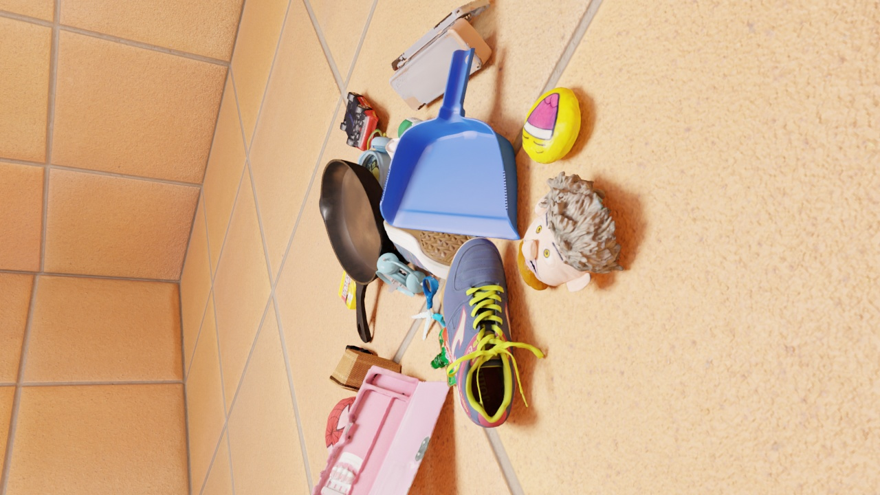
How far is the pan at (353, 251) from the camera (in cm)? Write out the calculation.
Opposite edges: (331, 160), (369, 342)
True size parallel to the image plane ≈ 33.9 cm
Apparent size = √((369 - 331)² + (342 - 160)²) = 186 px
Focal length ≈ 630 px
Distance from the camera = focal length · true size / apparent size = 630 · 33.9 / 186 = 114.8 cm
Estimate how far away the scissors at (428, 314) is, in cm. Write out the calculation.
Opposite edges: (431, 275), (424, 340)
True size parallel to the image plane ≈ 10.1 cm
Apparent size = √((431 - 424)² + (340 - 275)²) = 65 px
Distance from the camera = focal length · true size / apparent size = 630 · 10.1 / 65 = 97.9 cm
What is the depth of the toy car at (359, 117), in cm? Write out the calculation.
Opposite edges: (363, 95), (351, 146)
True size parallel to the image plane ≈ 10.7 cm
Apparent size = √((363 - 351)² + (146 - 95)²) = 52 px
Distance from the camera = focal length · true size / apparent size = 630 · 10.7 / 52 = 129.6 cm
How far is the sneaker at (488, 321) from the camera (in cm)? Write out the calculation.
Opposite edges: (459, 248), (526, 404)
True size parallel to the image plane ≈ 21.4 cm
Apparent size = √((526 - 459)² + (404 - 248)²) = 170 px
Distance from the camera = focal length · true size / apparent size = 630 · 21.4 / 170 = 79.3 cm
